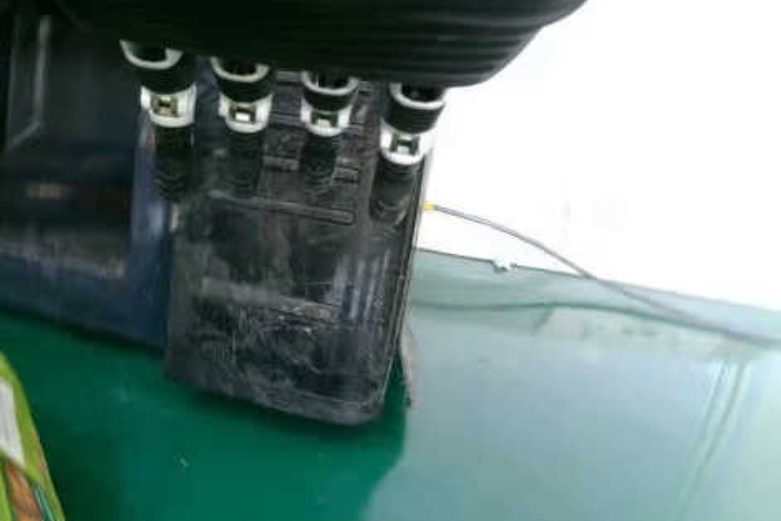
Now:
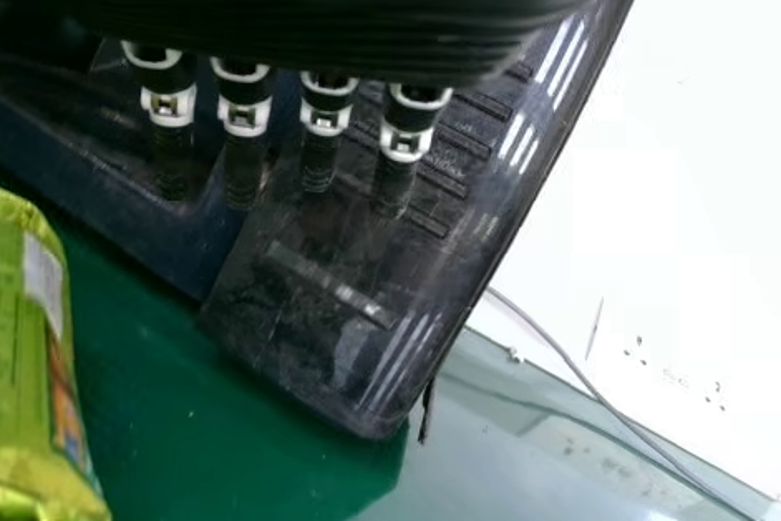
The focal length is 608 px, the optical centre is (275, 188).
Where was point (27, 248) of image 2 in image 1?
out of view
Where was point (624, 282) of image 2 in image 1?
[586, 157]
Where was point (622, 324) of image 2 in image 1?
[598, 197]
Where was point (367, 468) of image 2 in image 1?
[369, 448]
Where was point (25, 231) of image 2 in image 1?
out of view
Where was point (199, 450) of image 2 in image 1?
[199, 495]
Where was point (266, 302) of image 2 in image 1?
[218, 335]
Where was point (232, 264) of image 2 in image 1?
[176, 310]
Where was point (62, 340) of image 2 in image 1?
[25, 460]
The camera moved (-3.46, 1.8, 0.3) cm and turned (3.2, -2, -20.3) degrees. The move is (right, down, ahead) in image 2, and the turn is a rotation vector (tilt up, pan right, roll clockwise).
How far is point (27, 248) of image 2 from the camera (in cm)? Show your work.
Same point in image 1: out of view, so can't triangulate
Estimated depth ≈ 16.3 cm
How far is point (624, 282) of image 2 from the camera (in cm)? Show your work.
Same point in image 1: (586, 157)
Lens distortion: too large to triangulate
Estimated depth ≈ 54.2 cm
